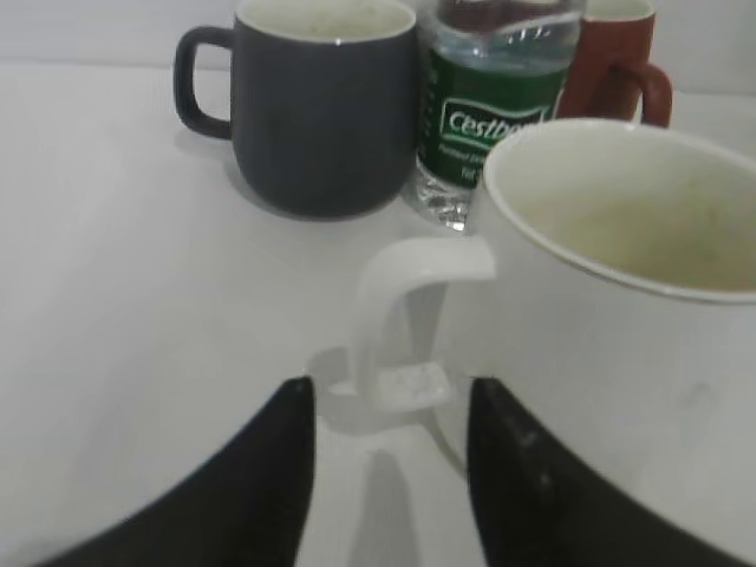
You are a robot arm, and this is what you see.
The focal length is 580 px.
Prompt: Distance of the white cup @ [614, 320] from the lens?
Response: 11.8 cm.

Prompt: Can you confirm the white cup @ [614, 320] lies to the right of the end effector?
Response: Yes.

